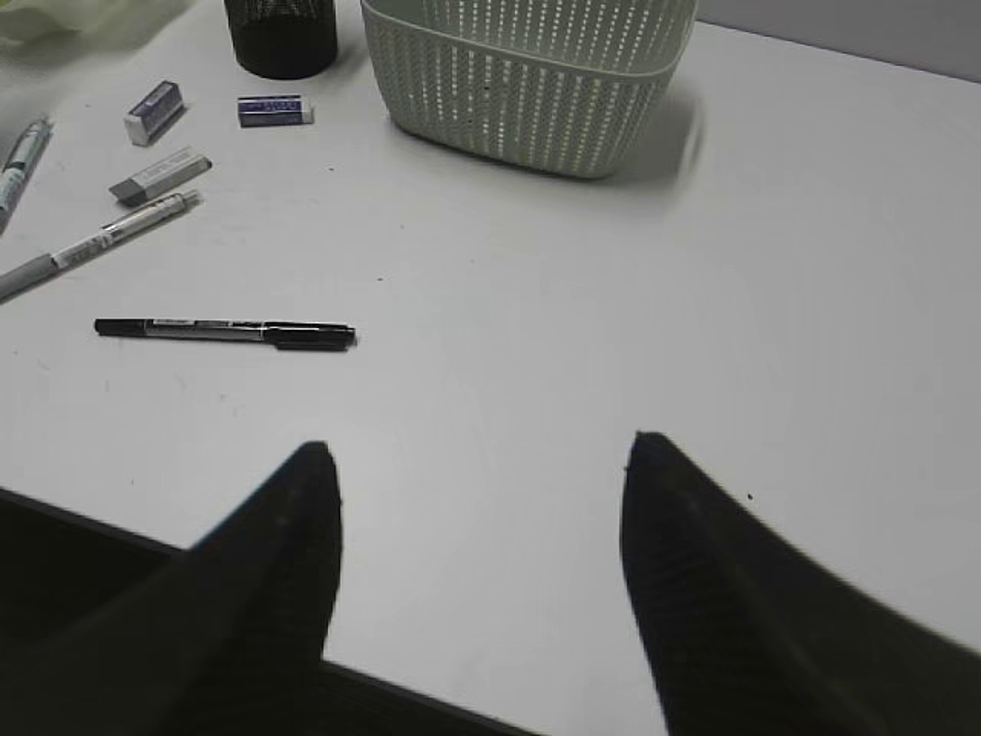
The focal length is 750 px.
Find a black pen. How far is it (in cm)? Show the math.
Location: (226, 328)
Edge pixels: (95, 329), (356, 338)
Size in the image = sqrt((356 - 95)^2 + (338 - 329)^2) = 261 px
True size ≈ 13.7 cm
Depth = focal length * true size / size in the image = 750 * 13.7 / 261 = 39.4 cm
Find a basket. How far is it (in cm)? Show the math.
Location: (523, 78)
Edge pixels: (379, 89), (667, 89)
Size in the image = 667 - 379 = 288 px
True size ≈ 18.7 cm
Depth = focal length * true size / size in the image = 750 * 18.7 / 288 = 48.7 cm
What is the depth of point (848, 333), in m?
0.442
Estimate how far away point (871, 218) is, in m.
0.504
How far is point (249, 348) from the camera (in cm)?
40.7
